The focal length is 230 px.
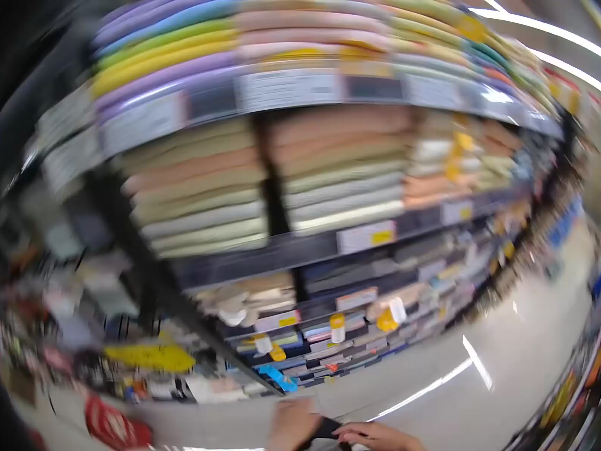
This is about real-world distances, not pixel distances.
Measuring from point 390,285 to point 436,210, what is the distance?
21.7 centimetres

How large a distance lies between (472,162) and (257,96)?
0.389 metres

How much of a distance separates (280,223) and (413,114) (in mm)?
247

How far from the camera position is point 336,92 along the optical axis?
19.9 centimetres

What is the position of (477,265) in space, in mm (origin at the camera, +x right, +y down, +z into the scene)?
(654, 147, 668)

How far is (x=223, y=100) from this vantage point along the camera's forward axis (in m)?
0.179

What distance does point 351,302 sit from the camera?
49.2cm

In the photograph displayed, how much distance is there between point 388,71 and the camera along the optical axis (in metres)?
0.204

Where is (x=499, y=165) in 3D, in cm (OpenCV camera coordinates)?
(45.4, -14.2, 37.4)

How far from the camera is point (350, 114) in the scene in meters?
0.260

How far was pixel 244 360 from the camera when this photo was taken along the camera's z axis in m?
0.571

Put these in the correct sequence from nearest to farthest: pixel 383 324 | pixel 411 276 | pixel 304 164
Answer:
pixel 304 164, pixel 411 276, pixel 383 324

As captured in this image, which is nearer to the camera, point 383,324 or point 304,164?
point 304,164

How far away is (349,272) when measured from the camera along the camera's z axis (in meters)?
0.425

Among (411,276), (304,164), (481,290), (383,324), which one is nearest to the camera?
(304,164)

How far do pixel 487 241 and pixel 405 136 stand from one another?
58.0cm

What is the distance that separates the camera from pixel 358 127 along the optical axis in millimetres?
270

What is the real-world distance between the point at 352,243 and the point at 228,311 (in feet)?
0.876

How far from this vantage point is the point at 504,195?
463mm

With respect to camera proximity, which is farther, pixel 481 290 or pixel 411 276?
pixel 481 290

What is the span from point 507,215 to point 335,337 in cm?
68.3

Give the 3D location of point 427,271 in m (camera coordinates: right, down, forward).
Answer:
(0.327, 0.120, 0.529)
